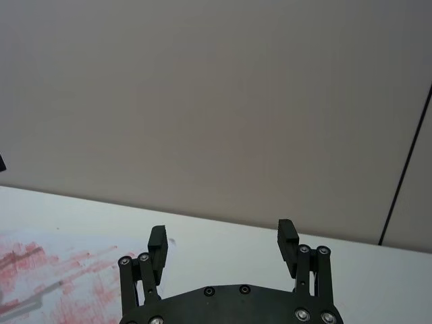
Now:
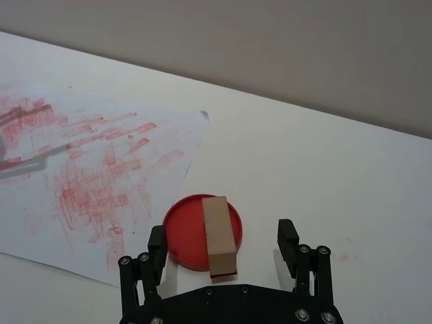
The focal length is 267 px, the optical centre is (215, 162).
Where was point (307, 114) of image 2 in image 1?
[248, 231]
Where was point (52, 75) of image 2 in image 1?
[41, 220]
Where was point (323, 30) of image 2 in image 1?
[247, 176]
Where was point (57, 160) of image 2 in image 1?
[52, 297]
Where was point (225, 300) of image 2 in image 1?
on the gripper
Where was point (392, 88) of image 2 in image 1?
[299, 208]
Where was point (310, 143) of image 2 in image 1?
[253, 254]
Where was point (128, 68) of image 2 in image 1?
[107, 208]
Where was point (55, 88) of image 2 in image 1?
[45, 231]
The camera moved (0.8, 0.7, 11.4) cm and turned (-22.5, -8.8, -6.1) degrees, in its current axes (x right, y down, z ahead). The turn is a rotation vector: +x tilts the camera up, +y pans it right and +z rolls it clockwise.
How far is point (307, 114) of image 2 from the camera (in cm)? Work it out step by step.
Match in image 1: (248, 231)
Lens distortion: small
Without the rotation = (248, 231) rotated by (22.5, 8.8, 6.1) degrees = (288, 130)
Parallax in x = 288 - 307 = -19 px
Pixels from centre = 288 - 215 = 73 px
Depth = (focal length × move right - pixels from centre × move ahead) / parallax = (267 × 0.8 - 73 × 11.4) / (-19) = (213.6 - 832.2) / (-19) = -618.6 / (-19) = 32.6 cm
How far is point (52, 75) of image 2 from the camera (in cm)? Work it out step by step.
Match in image 1: (41, 220)
Lens distortion: small
Without the rotation = (41, 220) rotated by (22.5, 8.8, 6.1) degrees = (95, 98)
Parallax in x = 95 - 52 = 43 px
Pixels from centre = 95 - 215 = -120 px
Depth = (focal length × move right - pixels from centre × move ahead) / parallax = (267 × 0.8 - (-120) × 11.4) / 43 = (213.6 - (-1368)) / 43 = 1581.6 / 43 = 36.8 cm
